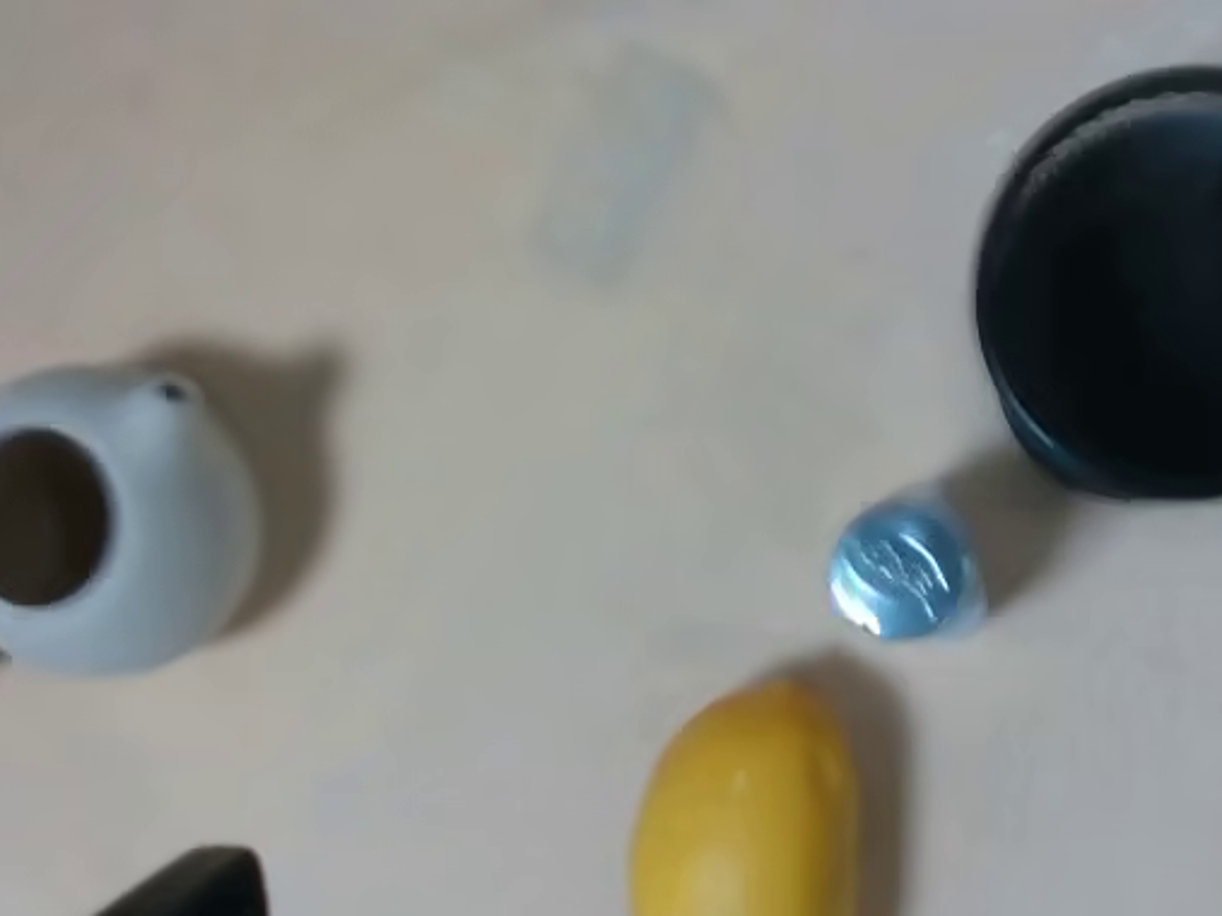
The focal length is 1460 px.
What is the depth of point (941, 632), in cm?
36.6
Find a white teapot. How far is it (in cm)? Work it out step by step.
Position in the image: (97, 512)
Opposite edges: (118, 370), (118, 671)
Apparent size = 671 - 370 = 301 px
Physical size ≈ 8.3 cm
Depth = focal length × physical size / apparent size = 1460 × 8.3 / 301 = 40.3 cm
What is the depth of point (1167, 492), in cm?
34.3
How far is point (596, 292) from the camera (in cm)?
43.1
